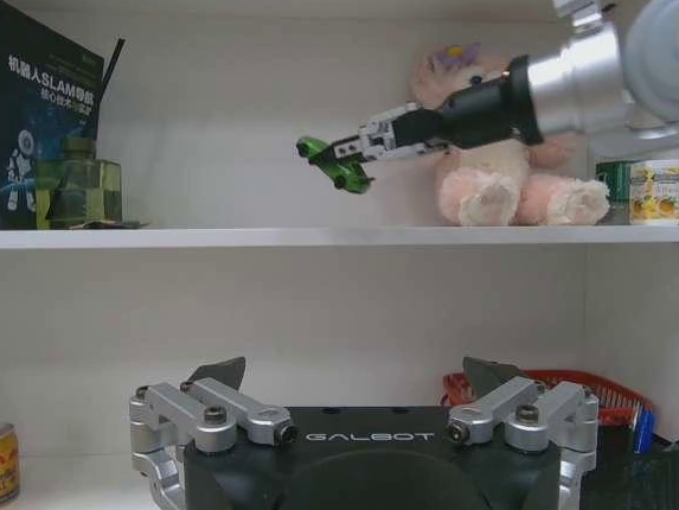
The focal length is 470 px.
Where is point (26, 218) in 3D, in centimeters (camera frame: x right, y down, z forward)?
(-37.8, -4.4, 55.3)

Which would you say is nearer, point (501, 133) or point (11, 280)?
point (501, 133)

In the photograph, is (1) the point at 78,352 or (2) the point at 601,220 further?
(1) the point at 78,352

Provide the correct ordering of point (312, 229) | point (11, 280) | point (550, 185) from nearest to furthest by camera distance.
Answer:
1. point (312, 229)
2. point (550, 185)
3. point (11, 280)

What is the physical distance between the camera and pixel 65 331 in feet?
2.294

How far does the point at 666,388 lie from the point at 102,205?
2.452 feet

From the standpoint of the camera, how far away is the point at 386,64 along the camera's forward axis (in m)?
0.718

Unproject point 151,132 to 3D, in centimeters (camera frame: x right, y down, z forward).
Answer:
(-28.3, -18.5, 69.6)

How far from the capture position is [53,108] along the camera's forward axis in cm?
59.6

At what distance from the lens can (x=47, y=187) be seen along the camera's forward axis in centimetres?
57.1

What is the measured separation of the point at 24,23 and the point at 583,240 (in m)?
0.686

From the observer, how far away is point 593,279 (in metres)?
0.746

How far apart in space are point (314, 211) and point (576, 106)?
0.455 metres

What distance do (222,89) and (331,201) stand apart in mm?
235

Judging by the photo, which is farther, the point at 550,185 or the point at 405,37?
the point at 405,37

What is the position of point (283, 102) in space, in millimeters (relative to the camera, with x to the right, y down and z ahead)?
(-85, -232, 709)

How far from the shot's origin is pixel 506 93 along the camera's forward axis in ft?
1.096

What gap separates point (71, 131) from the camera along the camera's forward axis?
2.071 feet

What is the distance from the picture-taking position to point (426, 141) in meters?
0.370

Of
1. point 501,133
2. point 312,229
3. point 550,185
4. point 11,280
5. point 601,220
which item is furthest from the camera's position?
point 11,280

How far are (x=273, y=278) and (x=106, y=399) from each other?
1.048ft

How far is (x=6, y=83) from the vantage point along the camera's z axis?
1.701 ft

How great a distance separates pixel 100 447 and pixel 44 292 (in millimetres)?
256
